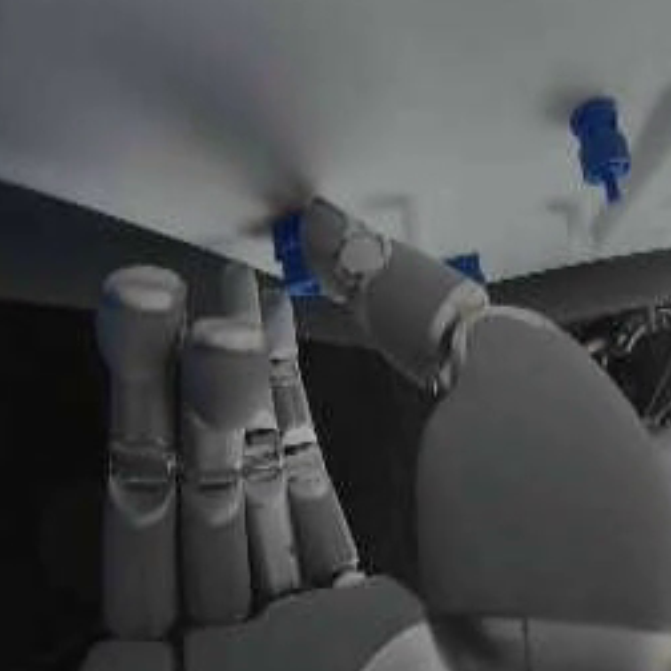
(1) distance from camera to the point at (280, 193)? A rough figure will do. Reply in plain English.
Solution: Roughly 0.11 meters from the viewpoint.
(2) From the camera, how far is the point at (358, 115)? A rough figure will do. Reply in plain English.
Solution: 0.08 meters or so.
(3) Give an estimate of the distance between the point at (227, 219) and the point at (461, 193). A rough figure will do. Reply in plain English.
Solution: Around 0.08 meters.
